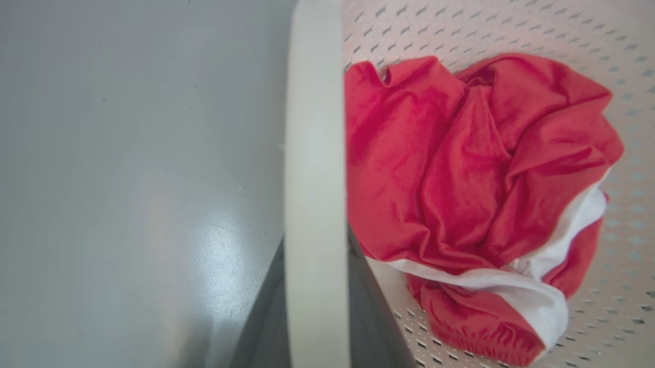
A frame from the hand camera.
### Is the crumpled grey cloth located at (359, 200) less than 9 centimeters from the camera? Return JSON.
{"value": null}

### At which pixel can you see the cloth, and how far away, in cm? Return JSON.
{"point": [466, 169], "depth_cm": 17.9}

